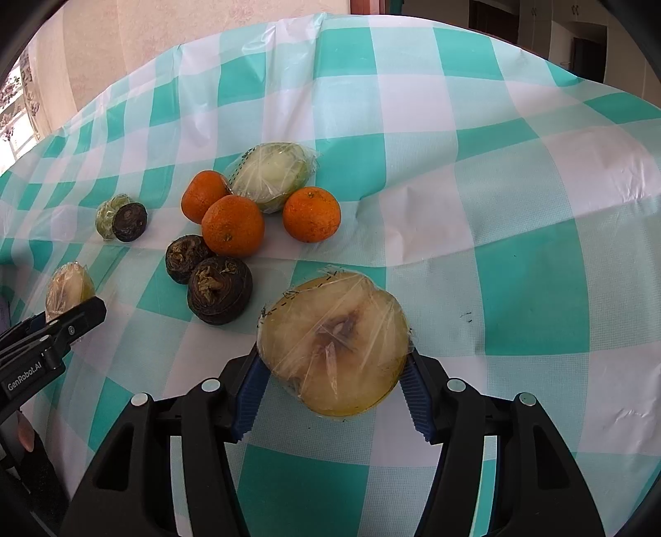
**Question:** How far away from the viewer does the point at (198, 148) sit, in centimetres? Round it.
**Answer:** 22 cm, roughly.

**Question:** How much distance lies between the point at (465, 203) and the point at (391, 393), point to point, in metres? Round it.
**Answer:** ~0.10 m

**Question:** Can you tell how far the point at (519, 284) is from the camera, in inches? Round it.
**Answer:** Approximately 4 in.

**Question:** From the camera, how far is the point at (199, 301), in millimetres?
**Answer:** Depth: 126 mm.

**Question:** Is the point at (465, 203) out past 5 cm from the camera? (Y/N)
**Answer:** Y

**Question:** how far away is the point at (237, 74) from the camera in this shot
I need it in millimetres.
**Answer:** That's 188 mm.

